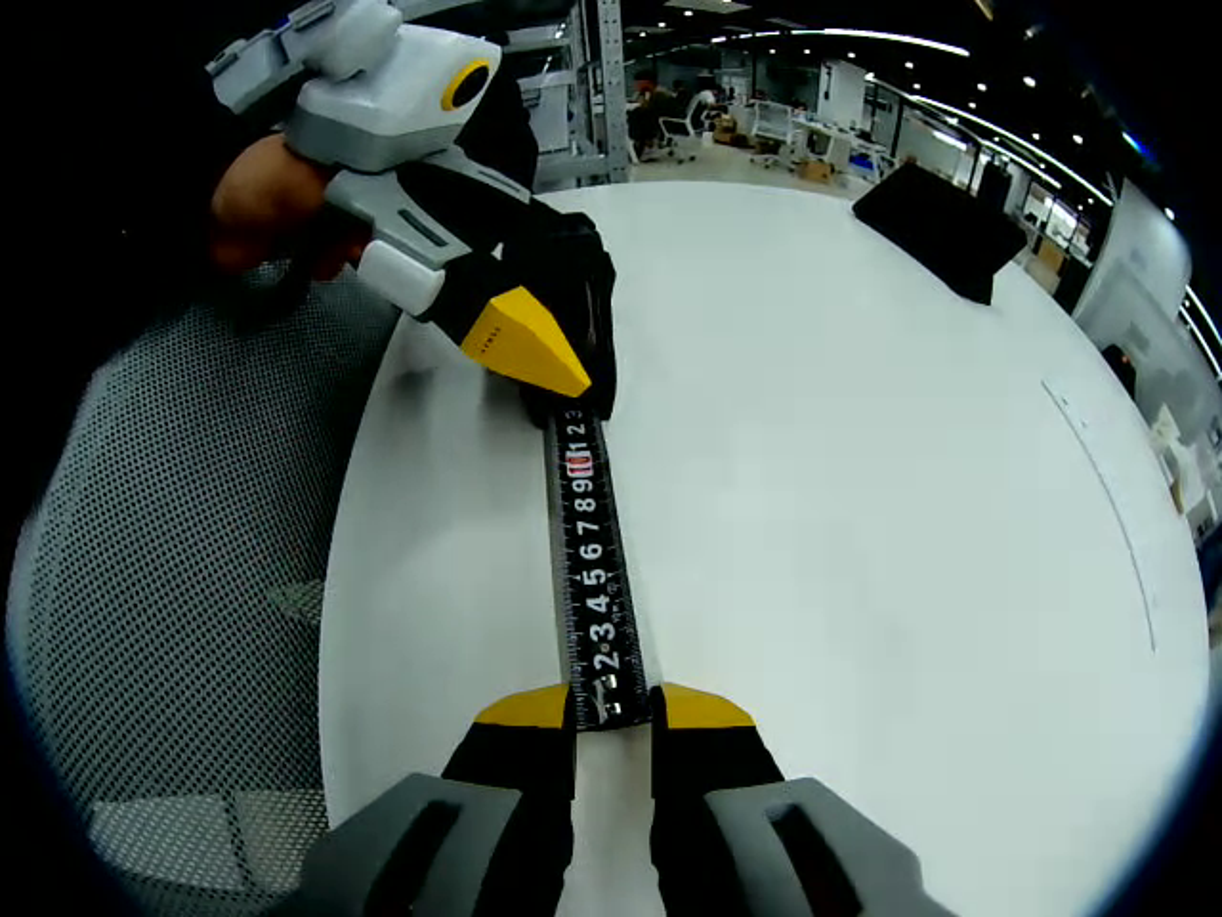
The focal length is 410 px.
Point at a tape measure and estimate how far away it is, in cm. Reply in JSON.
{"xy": [608, 686], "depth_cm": 10.5}
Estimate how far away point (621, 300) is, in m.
0.236
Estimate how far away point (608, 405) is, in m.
0.177
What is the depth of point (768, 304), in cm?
23.0
